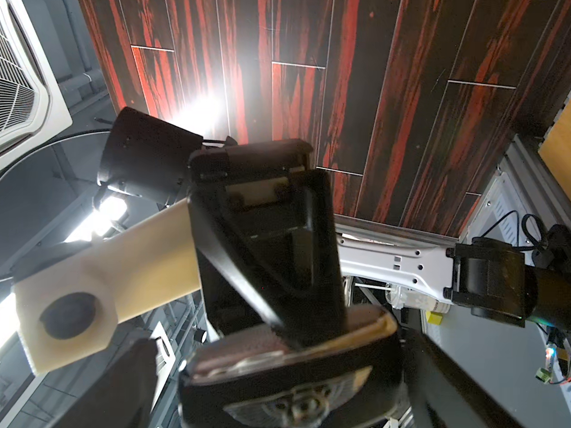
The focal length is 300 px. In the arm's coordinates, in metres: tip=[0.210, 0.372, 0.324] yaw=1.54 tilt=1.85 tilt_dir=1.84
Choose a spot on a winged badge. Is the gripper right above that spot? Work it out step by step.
Winged badge: pixel (296, 412)
Going straight down, the gripper lands at: (275, 352)
Offset right in the picture ≈ -0.015 m (measured in the arm's xy plane; from this camera angle, the point appears right of the landing spot)
Offset up in the picture ≈ -0.008 m
Picture right, in the arm's axes = (cos(yaw), sin(yaw)) = (cos(1.54), sin(1.54)) = (0.031, 1.000)
Picture up, in the arm's axes = (-sin(yaw), cos(yaw)) = (-1.000, 0.031)
Move = offset right * picture right + offset up * picture up = -0.015 * (0.031, 1.000) + (-0.008) * (-1.000, 0.031) = (0.008, -0.015) m
Goal = tip + move = (0.210, 0.372) + (0.008, -0.015) = (0.218, 0.357) m
Distance to move = sqrt(0.008^2 + (-0.015)^2) = 0.017 m
Lined up (within 0.02 m)? 0.017 < 0.02, so yes
